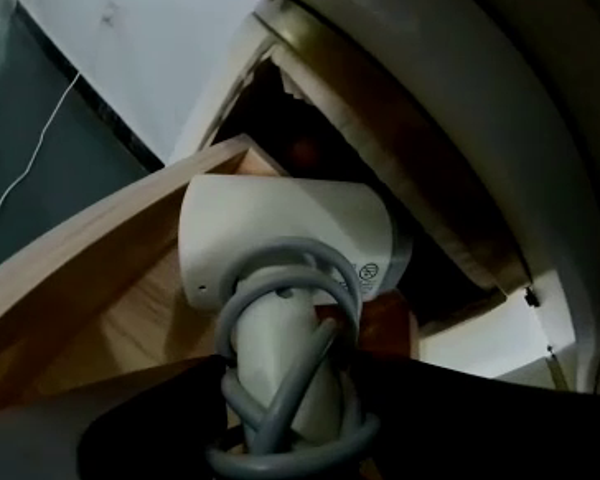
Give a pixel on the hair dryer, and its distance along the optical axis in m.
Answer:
(284, 246), 0.094 m

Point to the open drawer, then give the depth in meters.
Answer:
(66,309), 0.087 meters

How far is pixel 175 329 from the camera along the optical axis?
0.167m

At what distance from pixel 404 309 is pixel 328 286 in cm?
15.9

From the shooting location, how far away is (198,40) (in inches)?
21.97

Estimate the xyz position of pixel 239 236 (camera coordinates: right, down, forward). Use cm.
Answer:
(-2.4, -0.1, 9.7)

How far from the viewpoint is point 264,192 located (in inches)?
4.05

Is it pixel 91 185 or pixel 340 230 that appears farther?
pixel 91 185

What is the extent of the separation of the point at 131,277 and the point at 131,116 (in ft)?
2.929

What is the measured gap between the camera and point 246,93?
154mm

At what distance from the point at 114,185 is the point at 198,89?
434 millimetres

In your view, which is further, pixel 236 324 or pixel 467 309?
pixel 467 309

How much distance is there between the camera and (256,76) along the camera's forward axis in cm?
14.3

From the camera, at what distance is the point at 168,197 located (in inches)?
4.54

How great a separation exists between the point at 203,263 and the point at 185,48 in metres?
0.799

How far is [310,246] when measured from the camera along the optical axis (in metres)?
0.096

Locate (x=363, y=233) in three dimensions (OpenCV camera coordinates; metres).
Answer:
(0.027, -0.003, 0.107)

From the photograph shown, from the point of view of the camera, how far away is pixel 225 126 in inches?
6.67

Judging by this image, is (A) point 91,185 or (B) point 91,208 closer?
(B) point 91,208
